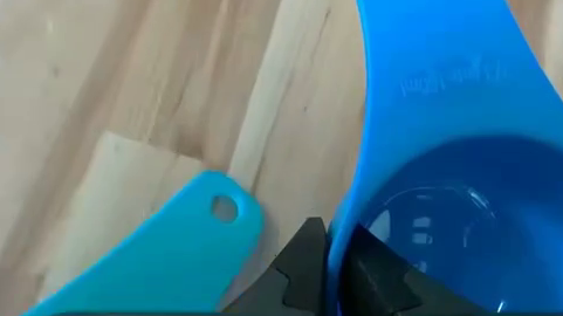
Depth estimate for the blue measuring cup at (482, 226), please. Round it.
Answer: Approximately 12 centimetres.
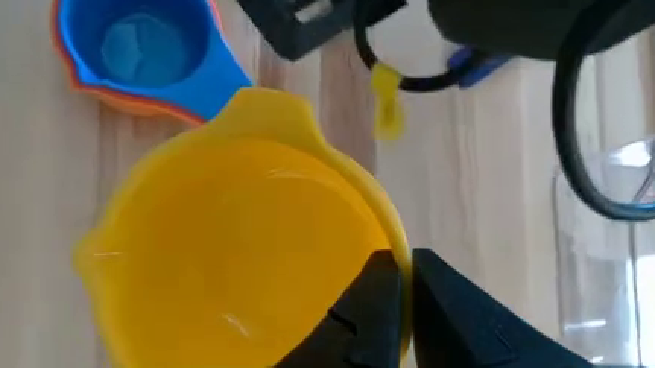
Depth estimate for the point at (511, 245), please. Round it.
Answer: Approximately 40 centimetres.
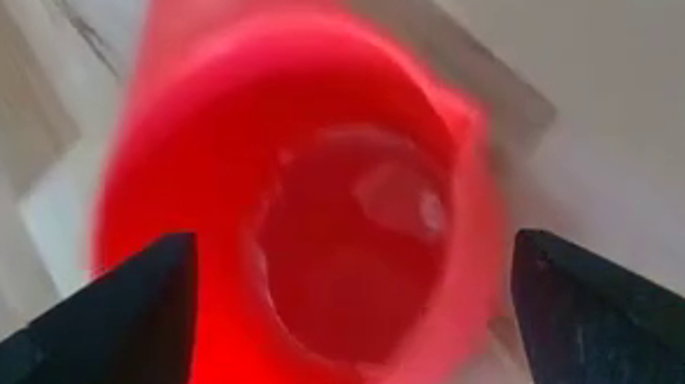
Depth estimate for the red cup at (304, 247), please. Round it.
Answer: Approximately 18 centimetres.
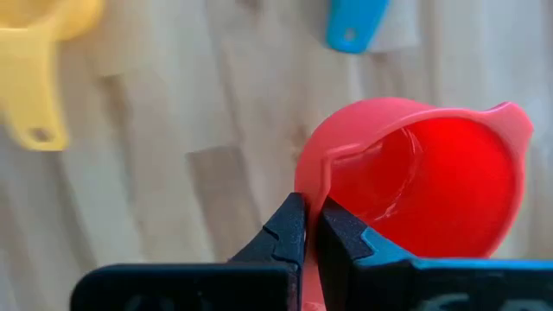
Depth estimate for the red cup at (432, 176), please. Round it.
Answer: Approximately 13 centimetres.
